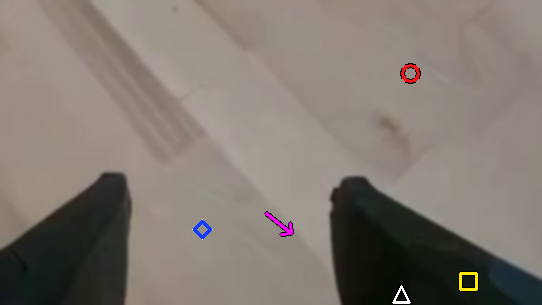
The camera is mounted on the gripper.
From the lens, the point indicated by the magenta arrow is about 0.286 meters away.
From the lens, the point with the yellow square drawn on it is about 0.074 meters away.
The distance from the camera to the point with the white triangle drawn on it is 0.085 meters.
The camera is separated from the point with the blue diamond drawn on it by 0.281 meters.
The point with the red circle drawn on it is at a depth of 0.319 meters.
